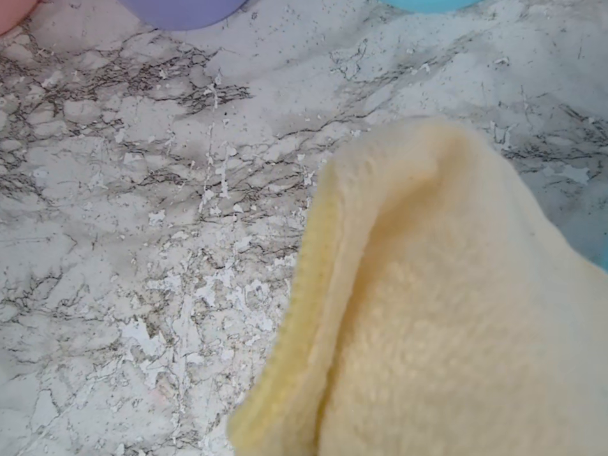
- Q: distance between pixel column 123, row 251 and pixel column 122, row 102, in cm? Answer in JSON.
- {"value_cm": 12.8}
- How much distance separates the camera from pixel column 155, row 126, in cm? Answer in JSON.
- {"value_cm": 39.9}
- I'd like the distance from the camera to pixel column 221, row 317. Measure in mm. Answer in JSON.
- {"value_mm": 343}
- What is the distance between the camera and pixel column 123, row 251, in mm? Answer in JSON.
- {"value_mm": 380}
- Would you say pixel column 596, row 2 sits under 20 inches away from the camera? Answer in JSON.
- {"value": true}
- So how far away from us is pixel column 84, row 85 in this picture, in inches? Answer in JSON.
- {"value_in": 16.9}
